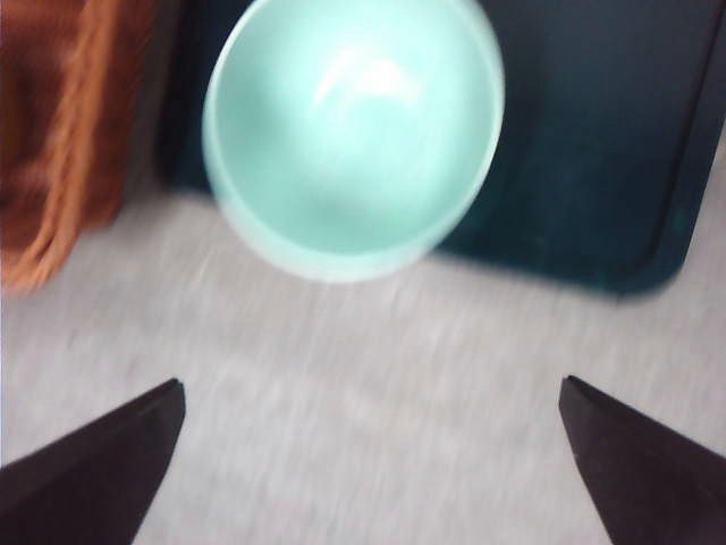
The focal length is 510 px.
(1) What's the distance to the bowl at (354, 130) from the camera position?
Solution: Approx. 25.4 cm
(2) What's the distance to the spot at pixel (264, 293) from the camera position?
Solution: Approx. 27.6 cm
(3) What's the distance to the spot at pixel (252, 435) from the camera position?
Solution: Approx. 27.9 cm
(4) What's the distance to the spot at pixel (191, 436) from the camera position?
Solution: Approx. 28.8 cm
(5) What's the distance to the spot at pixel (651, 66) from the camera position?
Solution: Approx. 22.4 cm
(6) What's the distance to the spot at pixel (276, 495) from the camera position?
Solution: Approx. 27.6 cm
